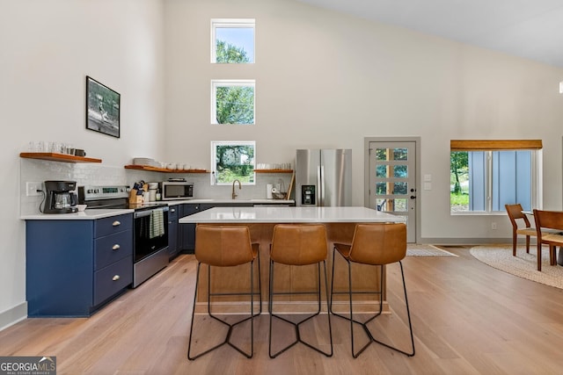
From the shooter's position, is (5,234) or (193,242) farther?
(193,242)

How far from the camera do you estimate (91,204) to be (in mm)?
3125

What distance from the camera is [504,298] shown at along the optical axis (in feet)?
8.86

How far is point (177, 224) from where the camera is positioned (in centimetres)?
424

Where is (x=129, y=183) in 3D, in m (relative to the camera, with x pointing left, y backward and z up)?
(2.35, -4.05, 0.07)

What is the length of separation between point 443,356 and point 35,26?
4.31 m

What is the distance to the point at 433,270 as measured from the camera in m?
3.62

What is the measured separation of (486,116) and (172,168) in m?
6.10

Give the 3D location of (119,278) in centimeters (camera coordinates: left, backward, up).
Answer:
(165, -266, -93)

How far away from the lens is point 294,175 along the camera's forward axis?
5082 millimetres

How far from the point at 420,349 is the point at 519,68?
597cm

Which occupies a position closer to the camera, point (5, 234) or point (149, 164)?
point (5, 234)

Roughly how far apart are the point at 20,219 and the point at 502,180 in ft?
24.0

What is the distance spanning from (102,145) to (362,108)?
4457 millimetres

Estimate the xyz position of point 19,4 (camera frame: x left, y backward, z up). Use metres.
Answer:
(2.25, -2.25, 1.57)

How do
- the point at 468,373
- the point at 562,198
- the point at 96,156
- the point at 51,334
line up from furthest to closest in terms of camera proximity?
1. the point at 562,198
2. the point at 96,156
3. the point at 51,334
4. the point at 468,373

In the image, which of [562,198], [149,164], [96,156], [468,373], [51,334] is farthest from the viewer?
[562,198]

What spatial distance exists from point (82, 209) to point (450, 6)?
5.97 meters

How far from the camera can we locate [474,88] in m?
5.14

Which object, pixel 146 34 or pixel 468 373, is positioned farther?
pixel 146 34

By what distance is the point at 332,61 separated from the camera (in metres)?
5.18

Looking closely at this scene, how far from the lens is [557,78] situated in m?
5.04

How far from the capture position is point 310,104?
5.19 metres
